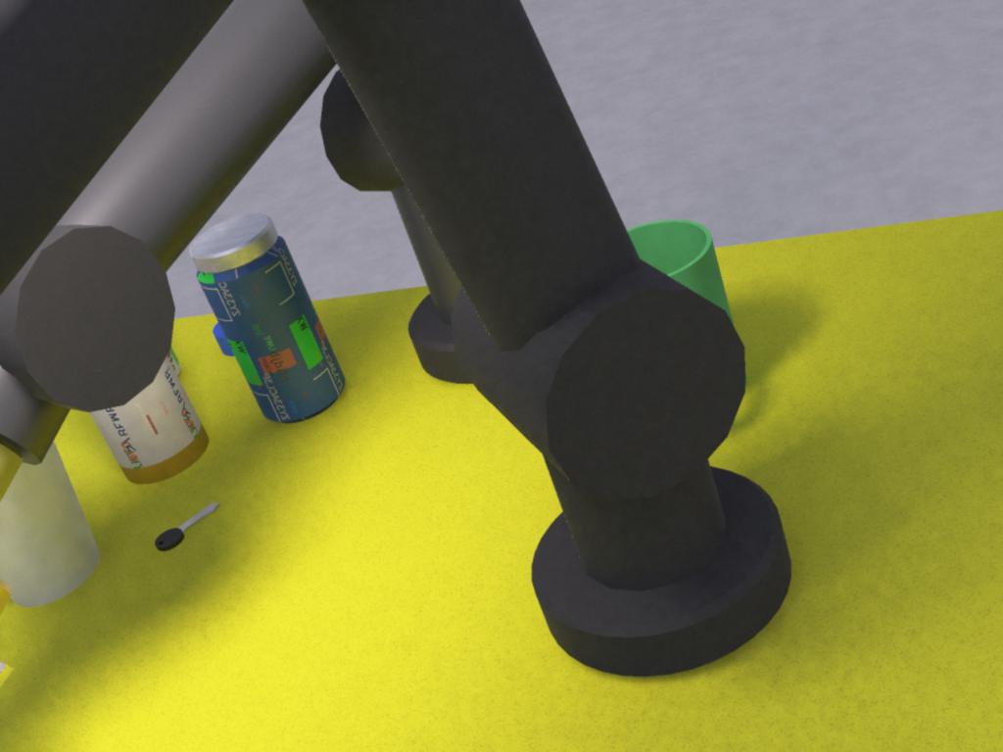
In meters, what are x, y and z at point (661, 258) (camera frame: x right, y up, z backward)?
(0.102, 0.075, -0.848)

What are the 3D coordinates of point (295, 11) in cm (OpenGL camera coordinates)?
(-11.9, 21.0, -76.5)

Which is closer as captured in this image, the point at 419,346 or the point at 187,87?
the point at 187,87

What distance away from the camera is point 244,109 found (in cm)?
73.6

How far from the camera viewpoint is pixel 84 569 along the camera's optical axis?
88.4 centimetres

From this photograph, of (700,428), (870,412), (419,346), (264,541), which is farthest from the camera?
(419,346)

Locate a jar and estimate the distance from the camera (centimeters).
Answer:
(267,317), 92.7 centimeters

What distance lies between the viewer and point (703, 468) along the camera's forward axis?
0.650 metres

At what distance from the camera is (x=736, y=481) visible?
708mm

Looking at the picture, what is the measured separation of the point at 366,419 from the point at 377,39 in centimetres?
47.7

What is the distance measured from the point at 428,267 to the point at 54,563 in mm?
318

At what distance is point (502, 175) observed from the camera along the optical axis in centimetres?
53.5

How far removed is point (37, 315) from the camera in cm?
62.9

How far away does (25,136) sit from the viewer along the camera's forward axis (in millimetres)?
379

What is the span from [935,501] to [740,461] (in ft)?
0.394

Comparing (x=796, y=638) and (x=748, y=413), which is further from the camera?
(x=748, y=413)

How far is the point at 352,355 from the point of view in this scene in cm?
103.9

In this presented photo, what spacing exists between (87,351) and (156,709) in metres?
0.225
